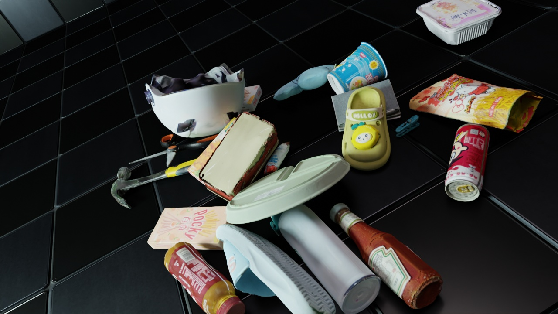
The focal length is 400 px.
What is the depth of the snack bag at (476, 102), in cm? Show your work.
Endpoints: (421, 91), (532, 116)
Physical size ≈ 21.6 cm
Apparent size = sqrt((532 - 421)^2 + (116 - 91)^2) = 114 px
Distance = focal length * physical size / apparent size = 400 * 21.6 / 114 = 75.8 cm
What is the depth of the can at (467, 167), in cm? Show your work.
Endpoints: (475, 124), (459, 201)
Physical size ≈ 12.8 cm
Apparent size = sqrt((475 - 459)^2 + (201 - 124)^2) = 79 px
Distance = focal length * physical size / apparent size = 400 * 12.8 / 79 = 64.8 cm
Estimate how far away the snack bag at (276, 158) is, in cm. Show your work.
Endpoints: (286, 142), (267, 174)
Physical size ≈ 7.8 cm
Apparent size = sqrt((286 - 267)^2 + (174 - 142)^2) = 37 px
Distance = focal length * physical size / apparent size = 400 * 7.8 / 37 = 84.3 cm
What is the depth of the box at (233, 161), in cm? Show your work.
Endpoints: (265, 120), (211, 190)
Physical size ≈ 17.5 cm
Apparent size = sqrt((265 - 211)^2 + (190 - 120)^2) = 88 px
Distance = focal length * physical size / apparent size = 400 * 17.5 / 88 = 79.5 cm
